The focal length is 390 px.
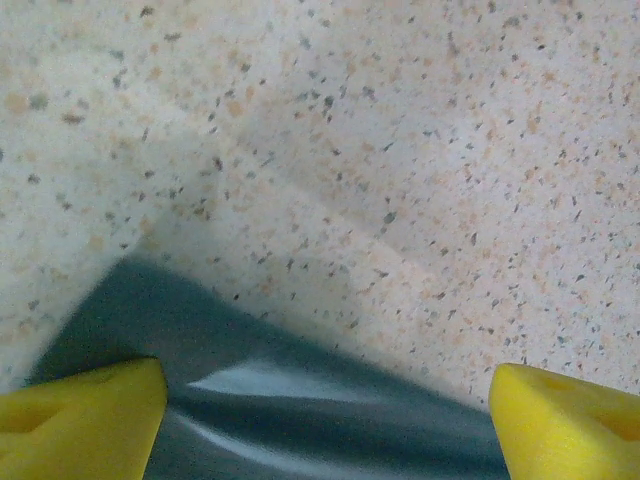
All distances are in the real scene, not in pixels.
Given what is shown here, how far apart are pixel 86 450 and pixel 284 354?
52 mm

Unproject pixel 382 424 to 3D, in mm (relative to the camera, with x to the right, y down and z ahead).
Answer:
(20, 59, 124)

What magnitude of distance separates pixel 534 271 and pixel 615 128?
0.07 metres

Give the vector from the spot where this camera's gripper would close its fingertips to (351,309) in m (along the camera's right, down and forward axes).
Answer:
(0.008, -0.014, 0.021)

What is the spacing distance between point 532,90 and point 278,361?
0.12m

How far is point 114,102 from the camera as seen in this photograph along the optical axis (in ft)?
0.28

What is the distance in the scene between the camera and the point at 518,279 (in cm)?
13.9

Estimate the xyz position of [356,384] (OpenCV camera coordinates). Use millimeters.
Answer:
(11, 44, 118)

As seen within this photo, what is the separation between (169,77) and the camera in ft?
0.29

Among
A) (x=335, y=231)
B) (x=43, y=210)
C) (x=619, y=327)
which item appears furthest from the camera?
(x=619, y=327)

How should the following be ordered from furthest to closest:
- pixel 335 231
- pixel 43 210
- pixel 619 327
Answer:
pixel 619 327, pixel 335 231, pixel 43 210

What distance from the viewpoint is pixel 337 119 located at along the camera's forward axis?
4.11 inches

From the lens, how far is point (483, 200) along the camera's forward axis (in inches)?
5.02

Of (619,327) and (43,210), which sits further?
(619,327)

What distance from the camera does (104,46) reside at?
8.2cm

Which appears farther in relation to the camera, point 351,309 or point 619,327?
point 619,327

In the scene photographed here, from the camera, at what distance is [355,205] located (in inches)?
4.33

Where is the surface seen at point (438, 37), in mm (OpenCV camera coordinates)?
(35, -59, 113)

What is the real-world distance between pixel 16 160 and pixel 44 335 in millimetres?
38

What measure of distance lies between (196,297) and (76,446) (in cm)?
4.0

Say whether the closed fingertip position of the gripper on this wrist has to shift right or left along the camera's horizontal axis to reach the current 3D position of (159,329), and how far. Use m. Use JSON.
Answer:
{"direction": "left", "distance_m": 0.040}

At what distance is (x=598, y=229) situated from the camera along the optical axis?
152 millimetres

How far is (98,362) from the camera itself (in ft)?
0.30

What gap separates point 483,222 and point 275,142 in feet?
0.24

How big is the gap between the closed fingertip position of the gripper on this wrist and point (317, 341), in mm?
19

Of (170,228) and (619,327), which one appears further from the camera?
(619,327)

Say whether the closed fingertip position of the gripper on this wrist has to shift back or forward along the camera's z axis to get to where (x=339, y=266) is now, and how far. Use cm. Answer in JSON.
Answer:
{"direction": "forward", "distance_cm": 1.8}
